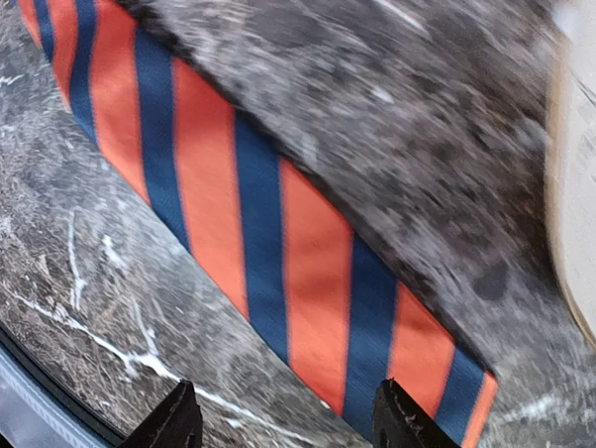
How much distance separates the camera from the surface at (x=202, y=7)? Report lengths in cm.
11.2 centimeters.
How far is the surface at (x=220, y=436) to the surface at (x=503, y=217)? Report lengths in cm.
19.4 centimeters.
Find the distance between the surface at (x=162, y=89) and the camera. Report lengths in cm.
11.9 centimeters.
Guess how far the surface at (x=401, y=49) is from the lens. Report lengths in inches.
3.9 inches.
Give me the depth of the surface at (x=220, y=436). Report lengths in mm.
178 millimeters.
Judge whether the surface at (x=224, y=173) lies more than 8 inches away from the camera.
No.
